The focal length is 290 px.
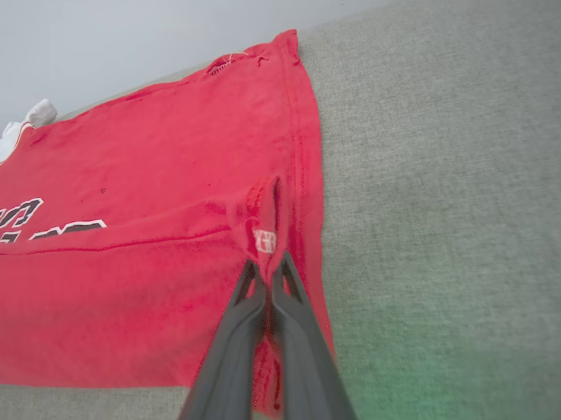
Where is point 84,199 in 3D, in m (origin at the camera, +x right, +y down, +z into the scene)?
(-0.141, -0.008, 0.196)

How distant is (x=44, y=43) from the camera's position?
0.387m

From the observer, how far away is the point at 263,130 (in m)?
0.181

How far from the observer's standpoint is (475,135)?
156 millimetres

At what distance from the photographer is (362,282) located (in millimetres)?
134

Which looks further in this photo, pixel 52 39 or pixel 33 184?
pixel 52 39

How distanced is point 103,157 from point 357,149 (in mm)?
191

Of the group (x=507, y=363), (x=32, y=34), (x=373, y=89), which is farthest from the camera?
(x=32, y=34)

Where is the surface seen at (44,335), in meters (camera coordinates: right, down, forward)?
(-0.128, 0.068, 0.144)

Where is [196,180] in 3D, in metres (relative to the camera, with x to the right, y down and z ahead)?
(-0.052, -0.018, 0.174)

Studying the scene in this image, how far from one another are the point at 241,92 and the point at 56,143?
188mm

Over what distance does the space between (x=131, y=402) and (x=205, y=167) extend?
133 mm

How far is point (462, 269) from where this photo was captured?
126 mm

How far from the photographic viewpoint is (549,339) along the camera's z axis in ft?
0.357

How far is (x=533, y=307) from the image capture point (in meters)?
0.114

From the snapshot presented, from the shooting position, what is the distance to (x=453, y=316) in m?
0.120

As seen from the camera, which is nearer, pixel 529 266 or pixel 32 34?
pixel 529 266

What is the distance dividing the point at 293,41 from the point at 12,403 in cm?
31.6

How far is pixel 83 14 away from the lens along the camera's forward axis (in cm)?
36.3

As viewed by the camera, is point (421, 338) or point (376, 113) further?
point (376, 113)

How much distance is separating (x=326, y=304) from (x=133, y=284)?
9.5 cm

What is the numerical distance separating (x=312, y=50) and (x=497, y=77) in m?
0.130

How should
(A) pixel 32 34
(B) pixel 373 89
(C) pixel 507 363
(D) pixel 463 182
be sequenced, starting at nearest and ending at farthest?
(C) pixel 507 363 → (D) pixel 463 182 → (B) pixel 373 89 → (A) pixel 32 34
